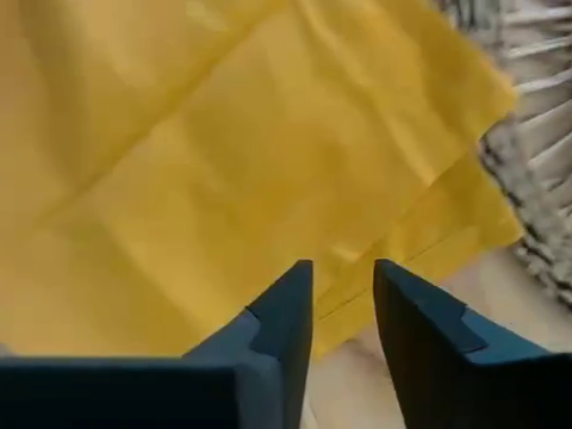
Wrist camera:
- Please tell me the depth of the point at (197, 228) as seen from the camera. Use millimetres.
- 179 mm, roughly.
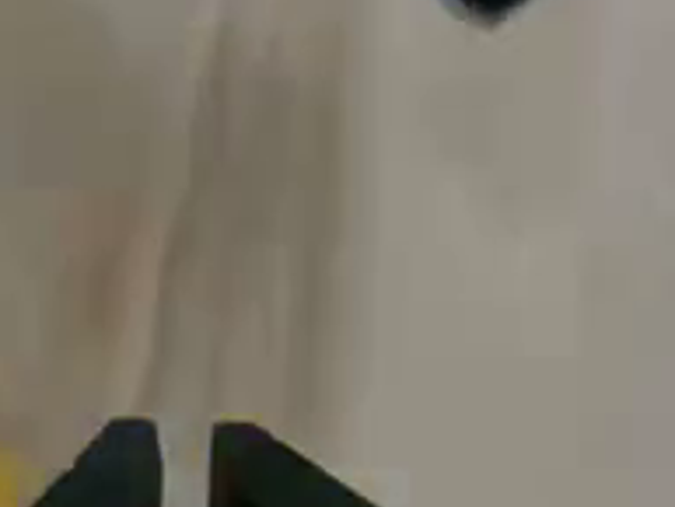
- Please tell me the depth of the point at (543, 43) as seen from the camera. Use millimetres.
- 277 mm, roughly.
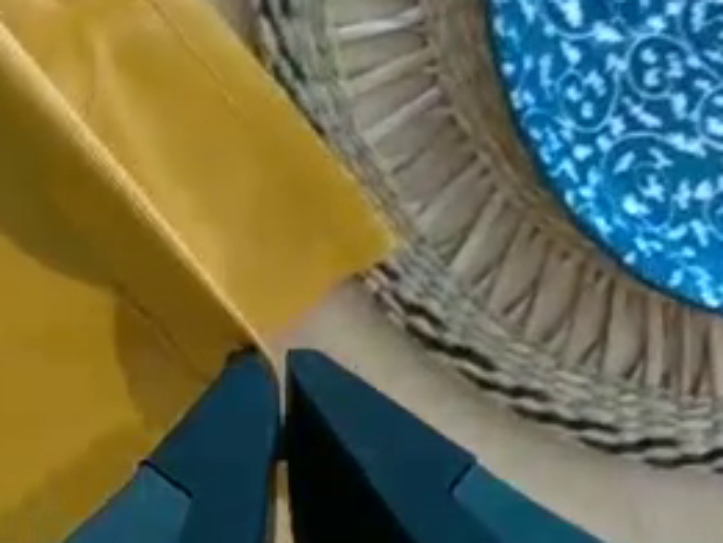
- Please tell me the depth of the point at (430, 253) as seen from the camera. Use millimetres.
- 314 mm, roughly.
